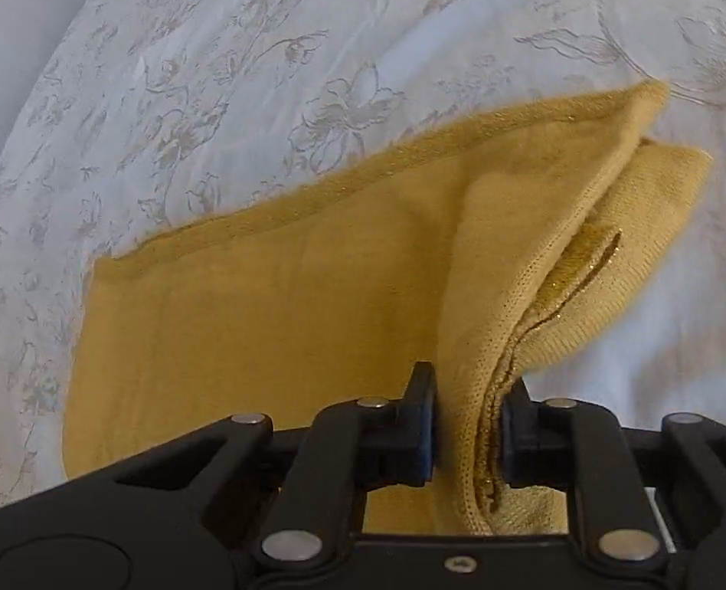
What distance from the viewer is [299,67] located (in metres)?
0.346

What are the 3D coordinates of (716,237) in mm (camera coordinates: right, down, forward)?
(116, -18, 160)

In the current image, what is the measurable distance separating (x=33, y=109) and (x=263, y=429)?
0.993 m

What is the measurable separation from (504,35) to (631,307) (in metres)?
0.147

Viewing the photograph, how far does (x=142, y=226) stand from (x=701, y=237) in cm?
38.0

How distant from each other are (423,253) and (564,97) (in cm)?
8.4

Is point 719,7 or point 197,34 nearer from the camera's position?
point 719,7

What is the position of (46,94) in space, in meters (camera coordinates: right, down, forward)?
(-0.563, -0.323, 0.829)

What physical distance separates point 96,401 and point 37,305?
0.756 feet

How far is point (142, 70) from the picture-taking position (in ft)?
1.858

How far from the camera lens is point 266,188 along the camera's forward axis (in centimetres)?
32.5

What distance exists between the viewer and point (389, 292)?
9.05 inches

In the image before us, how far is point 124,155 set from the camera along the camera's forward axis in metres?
0.495

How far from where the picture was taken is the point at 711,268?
0.525 ft

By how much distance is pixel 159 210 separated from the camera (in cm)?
40.5

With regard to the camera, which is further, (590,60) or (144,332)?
(144,332)

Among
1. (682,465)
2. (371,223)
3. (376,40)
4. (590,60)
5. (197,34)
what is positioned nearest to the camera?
(682,465)

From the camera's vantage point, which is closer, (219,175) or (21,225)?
(219,175)

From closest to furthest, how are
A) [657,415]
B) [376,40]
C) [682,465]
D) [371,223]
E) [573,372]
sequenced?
1. [682,465]
2. [657,415]
3. [573,372]
4. [371,223]
5. [376,40]

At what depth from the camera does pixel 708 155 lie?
166 millimetres

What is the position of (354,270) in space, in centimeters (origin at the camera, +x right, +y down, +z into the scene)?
(-0.4, -1.0, 24.8)

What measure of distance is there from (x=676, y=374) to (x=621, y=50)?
0.441 ft

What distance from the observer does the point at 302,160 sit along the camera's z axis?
310mm
